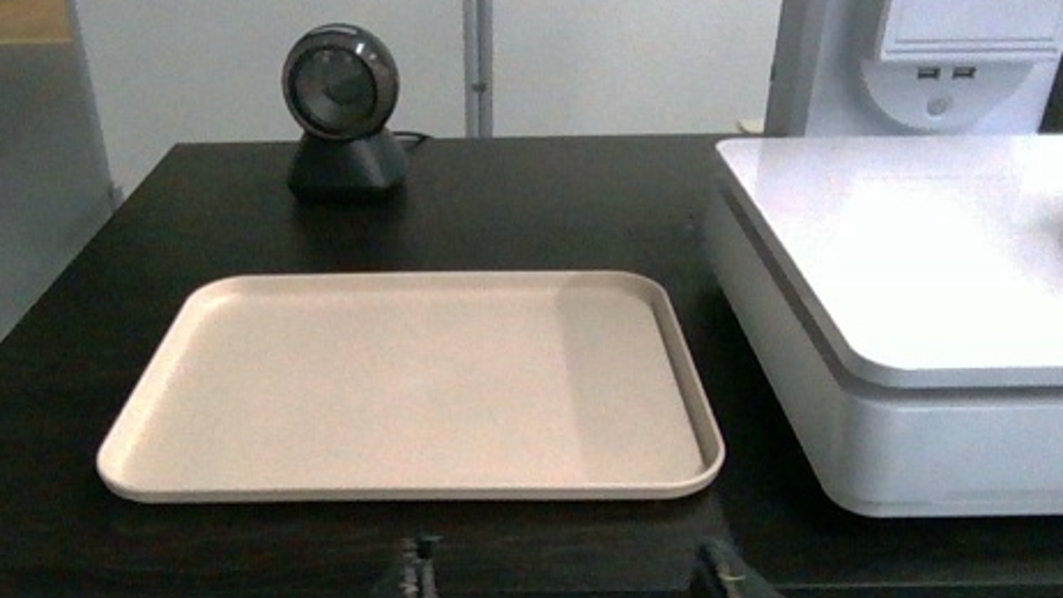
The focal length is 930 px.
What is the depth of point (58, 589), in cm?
39.1
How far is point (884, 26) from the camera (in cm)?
59.7
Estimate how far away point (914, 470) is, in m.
0.38
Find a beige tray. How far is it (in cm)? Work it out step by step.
Position in the image: (403, 385)
Opposite edges: (136, 388), (700, 384)
Span in the image = sqrt((700 - 136)^2 + (388 - 384)^2) = 564 px
True span ≈ 30.3 cm
Distance = focal length * true span / span in the image = 930 * 30.3 / 564 = 50.0 cm
